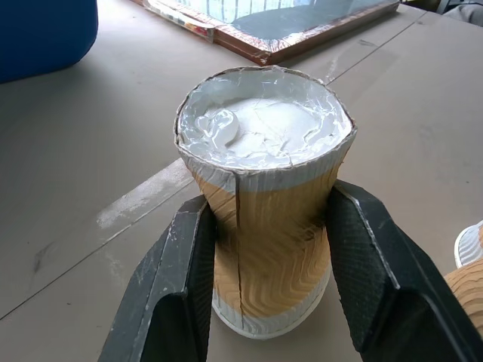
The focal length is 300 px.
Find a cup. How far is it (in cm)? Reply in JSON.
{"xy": [264, 204], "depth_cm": 8.1}
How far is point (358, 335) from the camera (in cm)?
7.2
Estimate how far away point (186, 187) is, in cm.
19.0
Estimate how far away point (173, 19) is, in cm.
37.6
